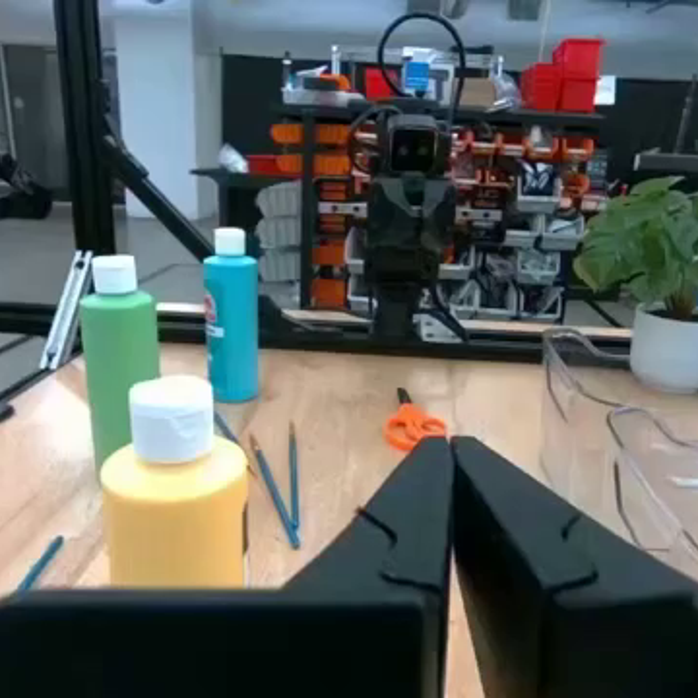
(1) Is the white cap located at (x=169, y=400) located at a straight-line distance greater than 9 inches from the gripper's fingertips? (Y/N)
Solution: N.
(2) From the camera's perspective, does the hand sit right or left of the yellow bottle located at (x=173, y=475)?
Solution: Right.
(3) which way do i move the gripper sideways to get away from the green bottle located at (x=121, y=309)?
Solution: Right.
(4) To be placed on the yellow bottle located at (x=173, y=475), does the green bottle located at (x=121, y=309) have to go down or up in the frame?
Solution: Down.
